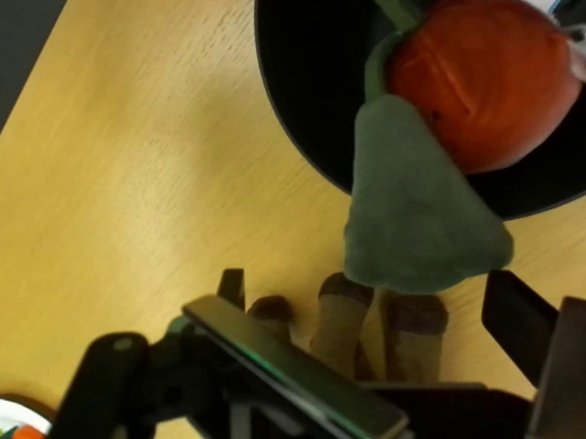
How much more depth does the spot at <444, 310> have than the spot at <102, 362>? Report lengths in millimeters. -> Around 164 mm.
How much more depth does the spot at <57, 277> have than the spot at <231, 177>? Report lengths in millimeters. -> Around 80 mm.
Find the depth of the spot at <372, 351>. Report lengths in millimeters. -> Around 290 mm.
